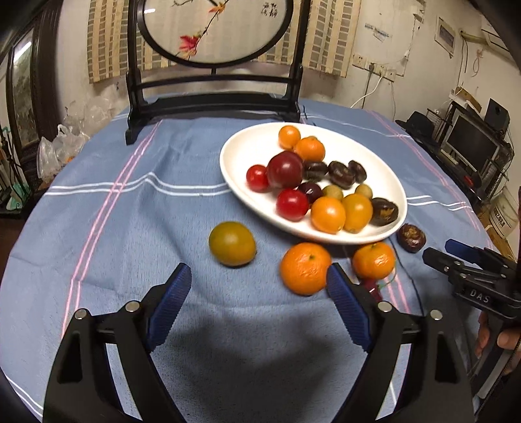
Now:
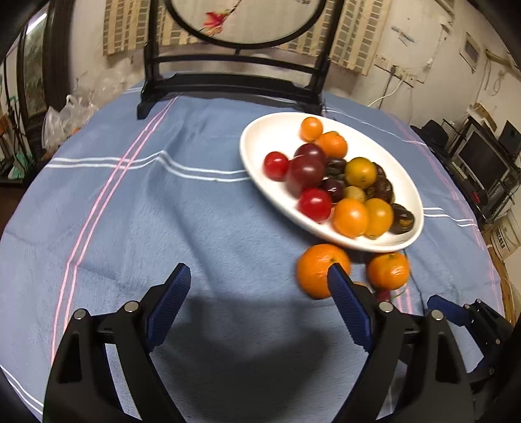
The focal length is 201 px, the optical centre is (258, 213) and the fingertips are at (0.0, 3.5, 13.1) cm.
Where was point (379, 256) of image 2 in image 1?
[361, 248]
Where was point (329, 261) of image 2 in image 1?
[308, 258]
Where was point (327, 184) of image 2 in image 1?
[305, 187]
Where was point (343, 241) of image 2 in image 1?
[323, 238]
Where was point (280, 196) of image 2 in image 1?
[260, 203]
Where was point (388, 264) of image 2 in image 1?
[370, 254]
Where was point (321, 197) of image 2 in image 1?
[297, 197]
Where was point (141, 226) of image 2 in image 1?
[135, 241]
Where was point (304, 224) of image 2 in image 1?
[284, 226]
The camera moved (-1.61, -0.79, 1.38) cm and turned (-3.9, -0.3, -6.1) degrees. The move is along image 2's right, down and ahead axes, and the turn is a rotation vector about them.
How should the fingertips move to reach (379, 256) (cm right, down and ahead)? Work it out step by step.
Match in image 1: (361, 248)
Lens distortion: too large to triangulate
Estimated depth: about 15.6 cm
Right of the camera: about 11.1 cm
Down from the camera: about 3.9 cm
Offset = (right, down, depth) - fingertips = (11.1, 3.9, 15.6) - (0.0, 3.5, 13.1) = (11.1, 0.4, 2.5) cm
Would the fingertips close on that exact spot? no
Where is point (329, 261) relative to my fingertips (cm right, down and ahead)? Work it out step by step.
Match in image 1: (308, 258)
Lens distortion: too large to triangulate
Estimated depth: about 13.7 cm
Right of the camera: about 5.2 cm
Down from the camera: about 3.5 cm
Offset = (right, down, depth) - fingertips = (5.2, 3.5, 13.7) - (0.0, 3.5, 13.1) = (5.2, 0.0, 0.6) cm
Would the fingertips close on that exact spot? no
